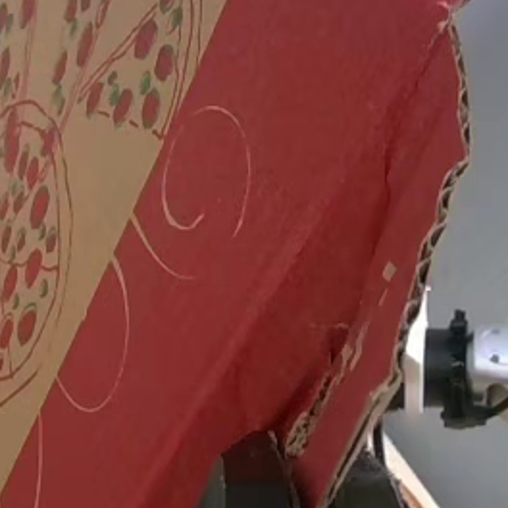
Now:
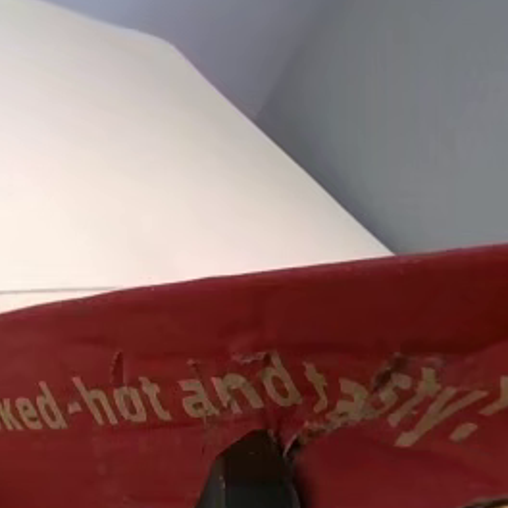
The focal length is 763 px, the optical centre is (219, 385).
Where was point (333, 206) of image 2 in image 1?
hidden
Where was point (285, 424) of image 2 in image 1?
on the gripper
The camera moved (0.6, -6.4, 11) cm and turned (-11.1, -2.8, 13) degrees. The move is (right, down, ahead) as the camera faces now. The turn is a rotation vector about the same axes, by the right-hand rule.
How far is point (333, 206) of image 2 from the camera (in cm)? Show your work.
Same point in image 1: hidden, so can't triangulate
Depth ≈ 74.3 cm
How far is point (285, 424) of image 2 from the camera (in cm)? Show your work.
Same point in image 1: it moves with the camera, so can't triangulate
Depth ≈ 8.9 cm
